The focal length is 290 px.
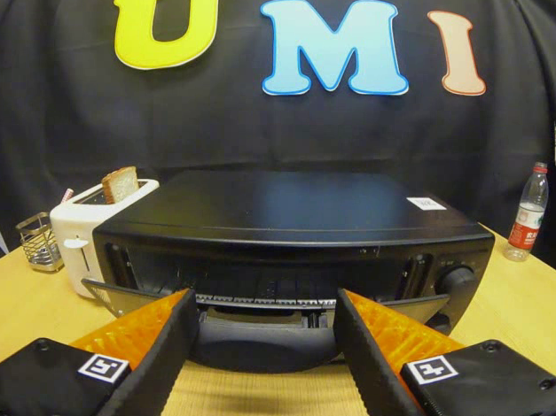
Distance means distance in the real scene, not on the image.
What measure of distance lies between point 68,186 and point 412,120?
924mm

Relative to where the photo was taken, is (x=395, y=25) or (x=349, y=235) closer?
(x=349, y=235)

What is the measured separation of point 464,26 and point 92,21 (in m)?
1.061

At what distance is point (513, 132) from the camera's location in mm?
571

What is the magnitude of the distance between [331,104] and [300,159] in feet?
0.533

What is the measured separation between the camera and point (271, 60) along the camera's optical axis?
1.847 feet

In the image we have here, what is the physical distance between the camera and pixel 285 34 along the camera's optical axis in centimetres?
54.1

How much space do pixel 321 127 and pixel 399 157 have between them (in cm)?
21.2

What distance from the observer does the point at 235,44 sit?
0.546 meters

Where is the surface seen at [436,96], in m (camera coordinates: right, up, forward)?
(0.408, 0.315, 0.589)

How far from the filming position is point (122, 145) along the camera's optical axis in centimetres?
60.5

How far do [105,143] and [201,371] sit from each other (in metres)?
0.627

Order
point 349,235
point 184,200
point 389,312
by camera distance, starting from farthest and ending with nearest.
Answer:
point 184,200 > point 349,235 > point 389,312

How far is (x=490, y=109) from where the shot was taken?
0.591 meters

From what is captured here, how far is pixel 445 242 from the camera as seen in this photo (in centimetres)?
17.9

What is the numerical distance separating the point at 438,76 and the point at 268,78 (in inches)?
17.44

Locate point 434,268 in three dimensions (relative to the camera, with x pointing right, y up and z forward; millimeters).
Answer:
(116, -55, 185)

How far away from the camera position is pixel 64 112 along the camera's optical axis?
55.7 cm

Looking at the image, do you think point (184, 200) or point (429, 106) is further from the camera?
point (429, 106)

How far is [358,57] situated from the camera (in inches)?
22.06

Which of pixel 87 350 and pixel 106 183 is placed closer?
pixel 87 350

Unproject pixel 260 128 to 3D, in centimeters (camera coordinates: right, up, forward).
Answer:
(-4.0, 20.2, 61.5)

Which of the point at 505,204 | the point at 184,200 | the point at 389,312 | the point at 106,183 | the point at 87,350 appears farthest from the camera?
the point at 505,204
